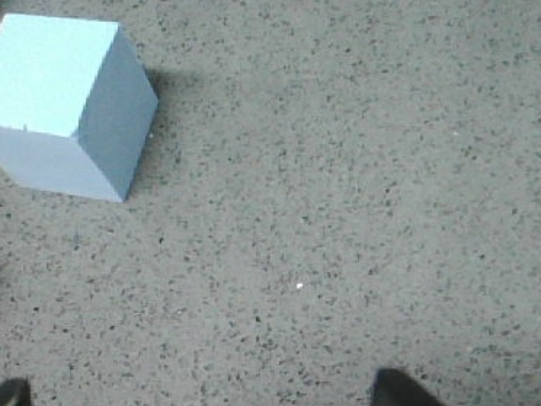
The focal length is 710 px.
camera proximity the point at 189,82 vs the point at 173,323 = point at 173,323
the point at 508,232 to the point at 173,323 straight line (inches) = 5.7
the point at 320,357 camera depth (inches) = 11.6
